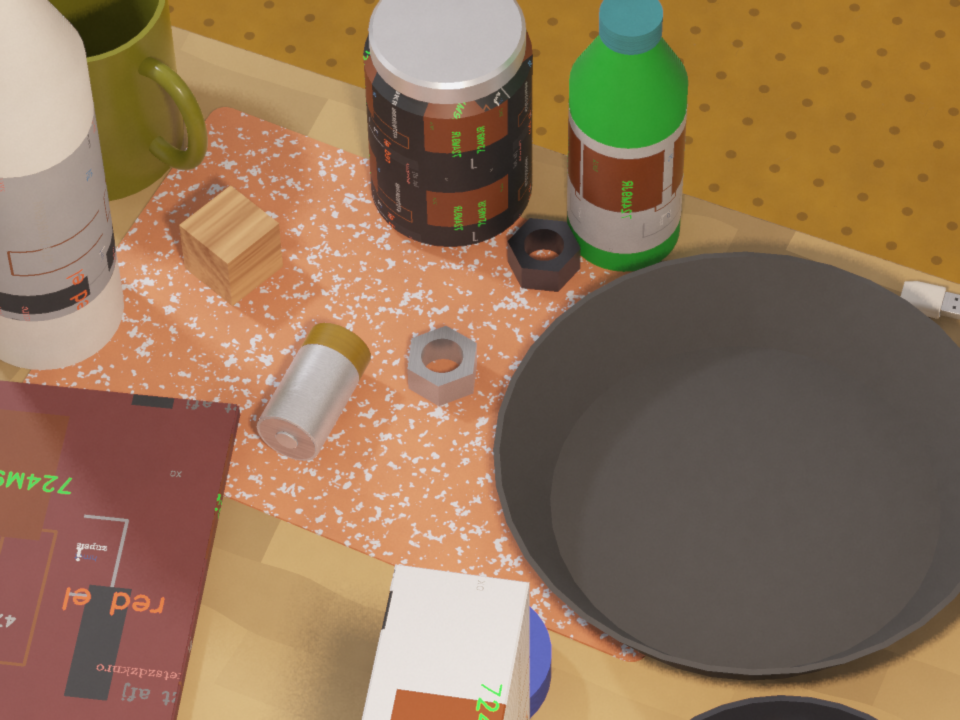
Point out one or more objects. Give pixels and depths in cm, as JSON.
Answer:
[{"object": "USB stick", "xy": [932, 299], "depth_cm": 171.8}, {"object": "jar", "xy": [449, 117], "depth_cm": 166.3}]

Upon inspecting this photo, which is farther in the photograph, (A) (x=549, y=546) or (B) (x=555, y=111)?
(B) (x=555, y=111)

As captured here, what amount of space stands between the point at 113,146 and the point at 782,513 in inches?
15.17

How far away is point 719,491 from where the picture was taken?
165.7 centimetres

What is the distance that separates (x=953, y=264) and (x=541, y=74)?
40.8 cm

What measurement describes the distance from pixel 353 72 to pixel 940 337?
1469mm

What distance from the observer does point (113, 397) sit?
5.536 ft

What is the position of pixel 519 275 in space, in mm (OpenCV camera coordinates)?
(20, -42, 1730)

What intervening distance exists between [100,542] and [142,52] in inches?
9.70

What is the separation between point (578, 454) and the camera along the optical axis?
167.1 cm

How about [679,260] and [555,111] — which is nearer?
[679,260]

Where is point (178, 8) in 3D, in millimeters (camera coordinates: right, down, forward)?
(-271, -316, 3116)

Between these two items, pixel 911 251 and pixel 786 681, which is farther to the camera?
pixel 911 251

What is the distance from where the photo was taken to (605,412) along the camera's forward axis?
168.5cm

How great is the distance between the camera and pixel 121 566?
5.347ft

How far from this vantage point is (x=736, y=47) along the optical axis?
121.31 inches

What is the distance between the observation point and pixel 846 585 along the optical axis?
162.5 cm

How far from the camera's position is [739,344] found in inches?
67.22
